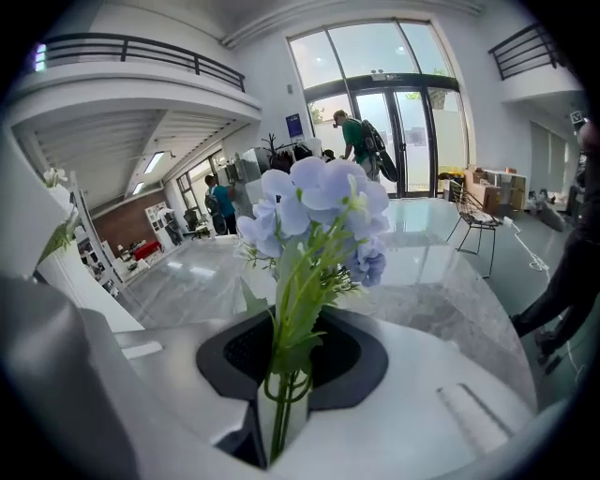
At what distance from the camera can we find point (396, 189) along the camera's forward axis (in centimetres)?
266.3

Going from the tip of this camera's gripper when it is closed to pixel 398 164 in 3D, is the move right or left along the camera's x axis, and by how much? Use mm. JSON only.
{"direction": "right", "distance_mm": 2143}

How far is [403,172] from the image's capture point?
7.987 ft

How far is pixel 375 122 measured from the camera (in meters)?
2.215

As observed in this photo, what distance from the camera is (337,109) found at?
2.338 meters

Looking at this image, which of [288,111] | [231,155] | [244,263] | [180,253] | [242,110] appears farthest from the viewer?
[231,155]

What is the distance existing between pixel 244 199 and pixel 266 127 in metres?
1.731

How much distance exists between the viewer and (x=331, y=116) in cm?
246.5

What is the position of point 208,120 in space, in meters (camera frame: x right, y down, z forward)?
(-1.907, -2.491, 2.265)

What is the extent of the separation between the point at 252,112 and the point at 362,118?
7.498ft

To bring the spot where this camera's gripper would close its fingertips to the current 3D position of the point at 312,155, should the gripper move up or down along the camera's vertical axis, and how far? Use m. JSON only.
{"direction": "up", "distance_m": 1.631}

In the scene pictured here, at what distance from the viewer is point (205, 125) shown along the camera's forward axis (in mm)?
2403

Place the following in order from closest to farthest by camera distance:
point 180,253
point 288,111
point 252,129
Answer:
point 180,253 → point 288,111 → point 252,129

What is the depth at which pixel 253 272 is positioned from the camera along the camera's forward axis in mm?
336

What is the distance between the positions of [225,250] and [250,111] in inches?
128.81

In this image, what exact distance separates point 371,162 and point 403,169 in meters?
1.567

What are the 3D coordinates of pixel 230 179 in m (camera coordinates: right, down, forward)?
(-1.597, -1.344, 3.097)

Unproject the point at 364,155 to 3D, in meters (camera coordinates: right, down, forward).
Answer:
(0.879, -1.050, 1.608)

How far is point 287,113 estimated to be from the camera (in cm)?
243.5

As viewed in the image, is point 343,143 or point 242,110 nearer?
point 242,110

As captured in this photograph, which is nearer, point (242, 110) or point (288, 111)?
point (242, 110)

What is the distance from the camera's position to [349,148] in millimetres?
1671

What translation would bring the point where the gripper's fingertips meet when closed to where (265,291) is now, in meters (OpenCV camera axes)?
(-0.055, 0.059, 0.164)

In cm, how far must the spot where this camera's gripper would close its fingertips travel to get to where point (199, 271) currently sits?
42.7

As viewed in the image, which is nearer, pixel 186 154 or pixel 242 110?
pixel 242 110

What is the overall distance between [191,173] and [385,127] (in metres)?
5.993

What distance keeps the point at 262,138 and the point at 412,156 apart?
10.760 ft
